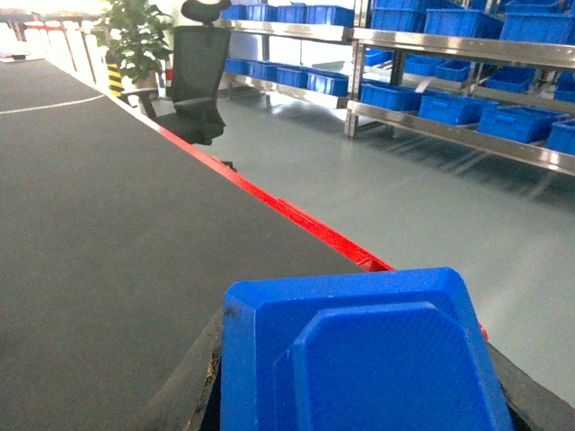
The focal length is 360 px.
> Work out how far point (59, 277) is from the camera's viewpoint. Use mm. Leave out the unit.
480
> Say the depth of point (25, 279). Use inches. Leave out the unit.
18.7
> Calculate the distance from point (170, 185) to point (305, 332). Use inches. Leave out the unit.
28.1
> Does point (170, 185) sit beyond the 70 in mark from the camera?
no
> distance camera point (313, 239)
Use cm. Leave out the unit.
56.1
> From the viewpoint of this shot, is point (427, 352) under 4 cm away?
no
